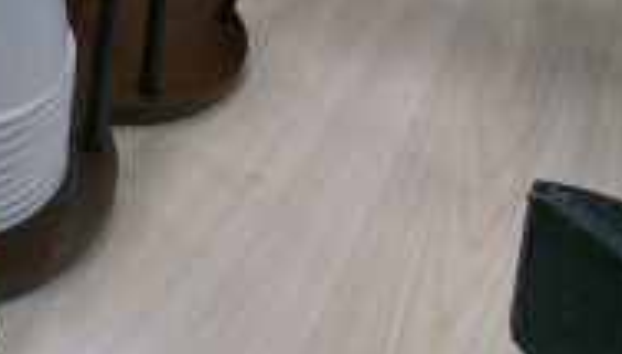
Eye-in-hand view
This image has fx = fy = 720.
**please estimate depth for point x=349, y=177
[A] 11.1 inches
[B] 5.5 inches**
[A]

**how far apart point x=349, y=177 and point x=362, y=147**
0.8 inches

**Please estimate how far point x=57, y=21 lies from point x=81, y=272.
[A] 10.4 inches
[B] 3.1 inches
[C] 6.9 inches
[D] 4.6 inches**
[B]

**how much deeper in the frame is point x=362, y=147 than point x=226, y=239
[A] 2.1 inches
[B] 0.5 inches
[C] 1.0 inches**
[A]

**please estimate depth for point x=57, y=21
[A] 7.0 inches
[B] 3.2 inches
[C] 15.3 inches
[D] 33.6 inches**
[A]

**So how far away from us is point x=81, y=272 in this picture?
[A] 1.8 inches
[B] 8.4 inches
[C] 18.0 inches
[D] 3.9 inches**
[B]

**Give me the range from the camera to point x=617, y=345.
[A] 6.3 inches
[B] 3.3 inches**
[B]

